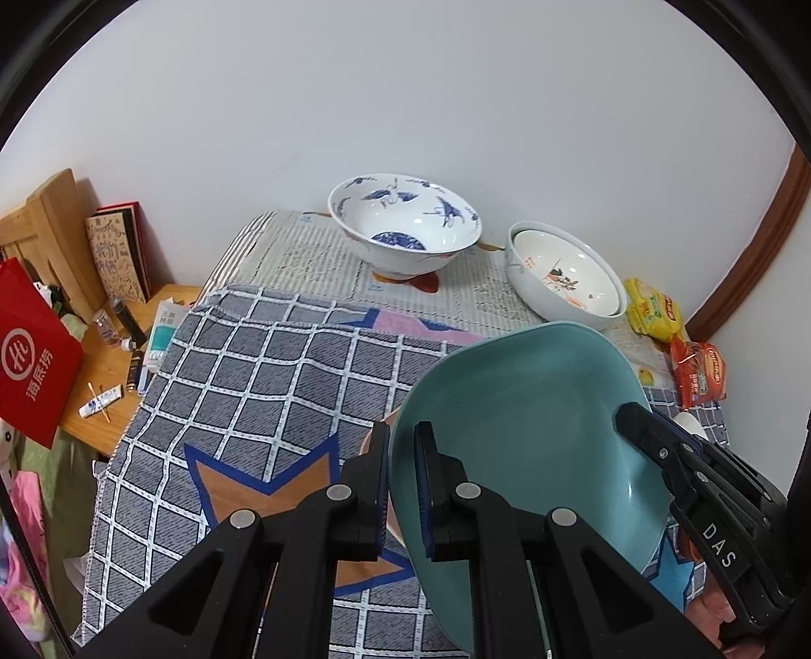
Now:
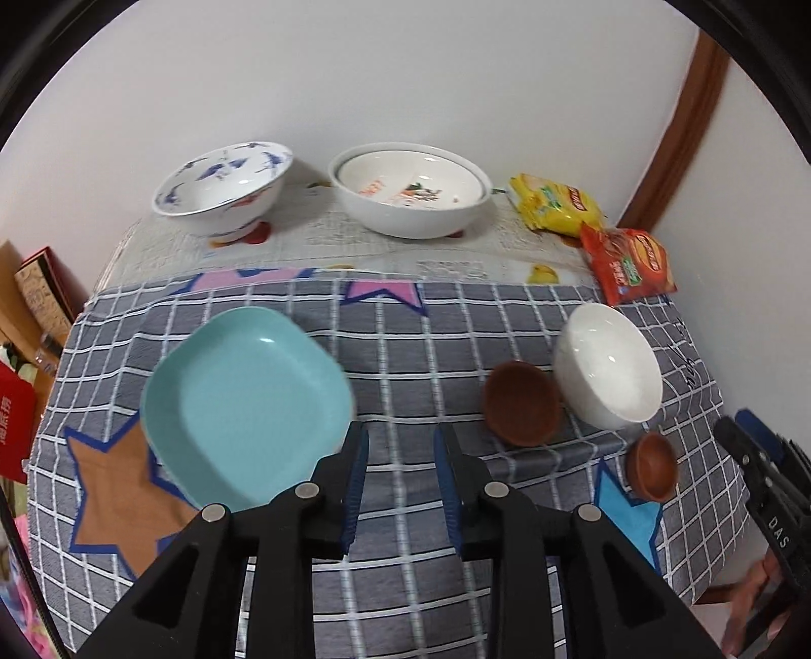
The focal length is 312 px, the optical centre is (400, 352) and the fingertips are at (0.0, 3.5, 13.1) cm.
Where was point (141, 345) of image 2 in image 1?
[314, 375]
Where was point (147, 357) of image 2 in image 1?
[322, 391]
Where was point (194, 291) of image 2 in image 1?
[378, 330]
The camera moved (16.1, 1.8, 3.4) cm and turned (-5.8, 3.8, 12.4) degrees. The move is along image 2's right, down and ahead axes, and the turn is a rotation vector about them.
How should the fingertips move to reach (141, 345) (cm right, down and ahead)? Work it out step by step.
Match in image 1: (314, 375)
Lens distortion: too large to triangulate
Depth by eye ≈ 22.4 cm
Right of the camera ≈ -25.0 cm
Down from the camera ≈ -0.7 cm
Offset = (right, down, depth) - fingertips = (-25.0, -0.7, 22.4) - (0.0, 3.5, 13.1) = (-25.0, -4.2, 9.3) cm
Would closing now pinch that exact spot? no
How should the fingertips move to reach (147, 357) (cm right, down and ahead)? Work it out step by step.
Match in image 1: (322, 391)
Lens distortion: too large to triangulate
Depth by eye ≈ 22.3 cm
Right of the camera ≈ -23.9 cm
Down from the camera ≈ 0.5 cm
Offset = (right, down, depth) - fingertips = (-23.9, 0.5, 22.3) - (0.0, 3.5, 13.1) = (-23.9, -3.0, 9.2) cm
Would closing now pinch that exact spot? no
